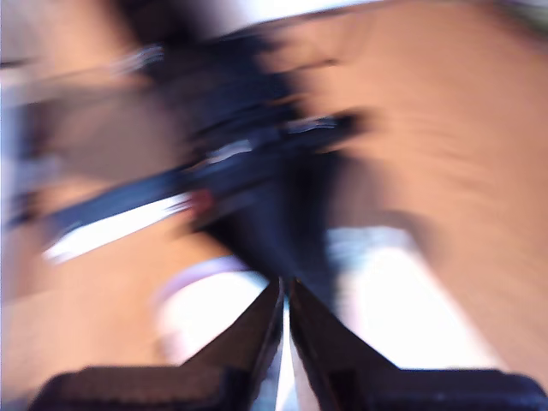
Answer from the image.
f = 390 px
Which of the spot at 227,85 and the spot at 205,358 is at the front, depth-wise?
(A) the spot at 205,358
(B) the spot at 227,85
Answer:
A
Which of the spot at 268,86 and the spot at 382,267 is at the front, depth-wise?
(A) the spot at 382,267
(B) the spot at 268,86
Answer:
B
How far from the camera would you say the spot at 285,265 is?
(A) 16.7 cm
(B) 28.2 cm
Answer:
A
